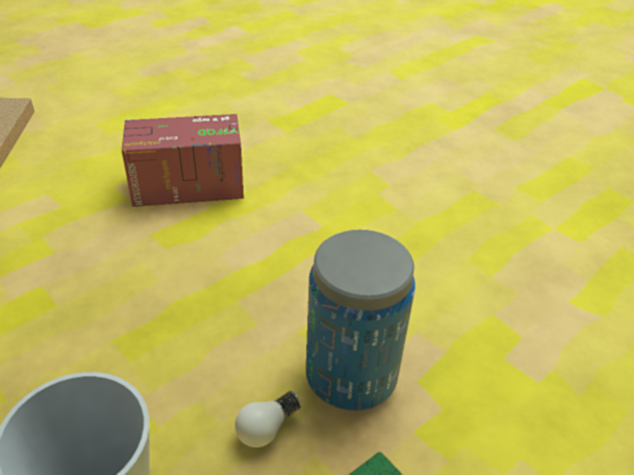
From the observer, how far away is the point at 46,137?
81.0cm

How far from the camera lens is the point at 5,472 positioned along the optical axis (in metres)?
0.371

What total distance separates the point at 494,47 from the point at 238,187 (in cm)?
56.5

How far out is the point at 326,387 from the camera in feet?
1.671

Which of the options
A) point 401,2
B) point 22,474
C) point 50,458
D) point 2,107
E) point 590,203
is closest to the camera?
point 22,474

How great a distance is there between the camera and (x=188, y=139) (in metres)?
0.682

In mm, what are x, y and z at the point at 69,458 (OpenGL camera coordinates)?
(-171, -153, -446)

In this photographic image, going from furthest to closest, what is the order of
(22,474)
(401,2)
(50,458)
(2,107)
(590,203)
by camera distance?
1. (401,2)
2. (2,107)
3. (590,203)
4. (50,458)
5. (22,474)

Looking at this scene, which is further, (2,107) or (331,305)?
(2,107)

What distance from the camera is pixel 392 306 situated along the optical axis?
45.1 cm

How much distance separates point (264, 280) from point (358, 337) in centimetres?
19.4

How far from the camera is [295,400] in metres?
0.503

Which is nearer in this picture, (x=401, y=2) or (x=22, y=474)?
(x=22, y=474)

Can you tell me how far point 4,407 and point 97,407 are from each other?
0.444 ft

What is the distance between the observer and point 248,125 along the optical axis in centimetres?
84.7

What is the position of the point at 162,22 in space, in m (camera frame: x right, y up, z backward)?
(-0.258, 0.361, -1.081)

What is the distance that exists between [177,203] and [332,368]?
1.029 feet

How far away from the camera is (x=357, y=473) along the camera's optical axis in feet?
1.476

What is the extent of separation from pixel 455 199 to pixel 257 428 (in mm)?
382

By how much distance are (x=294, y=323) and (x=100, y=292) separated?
18.9cm

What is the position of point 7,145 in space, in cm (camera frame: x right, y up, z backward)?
(-37.1, 11.0, -77.3)

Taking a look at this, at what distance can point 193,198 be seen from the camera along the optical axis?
716mm
